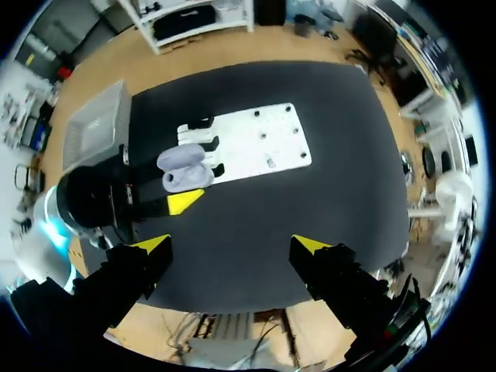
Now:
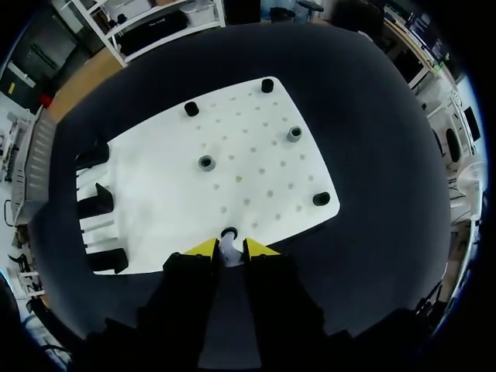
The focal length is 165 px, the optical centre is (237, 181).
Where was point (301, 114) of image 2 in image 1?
[301, 123]
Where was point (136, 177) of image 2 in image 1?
[229, 137]
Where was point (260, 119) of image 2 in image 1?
[284, 123]
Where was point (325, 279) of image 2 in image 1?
[305, 191]
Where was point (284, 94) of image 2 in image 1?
[294, 113]
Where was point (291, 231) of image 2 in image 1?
[291, 165]
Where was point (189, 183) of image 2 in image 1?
[255, 142]
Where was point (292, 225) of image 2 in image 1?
[292, 162]
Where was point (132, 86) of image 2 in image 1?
[216, 89]
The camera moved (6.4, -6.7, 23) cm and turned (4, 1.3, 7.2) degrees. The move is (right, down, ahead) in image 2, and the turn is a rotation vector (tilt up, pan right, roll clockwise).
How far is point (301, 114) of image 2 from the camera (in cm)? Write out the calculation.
Same point in image 1: (301, 123)
Lens distortion: too large to triangulate
Estimated depth ≈ 15.1 cm
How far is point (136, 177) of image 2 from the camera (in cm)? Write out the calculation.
Same point in image 1: (229, 137)
Lens distortion: too large to triangulate
Estimated depth ≈ 14.4 cm
